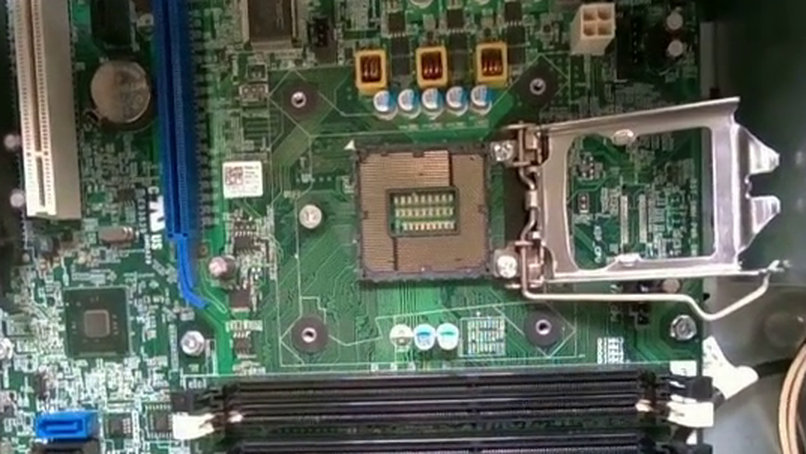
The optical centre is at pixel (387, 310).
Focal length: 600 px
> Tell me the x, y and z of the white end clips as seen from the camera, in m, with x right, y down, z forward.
(0.086, 0.030, 0.173)
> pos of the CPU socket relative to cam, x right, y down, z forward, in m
(0.012, -0.031, 0.188)
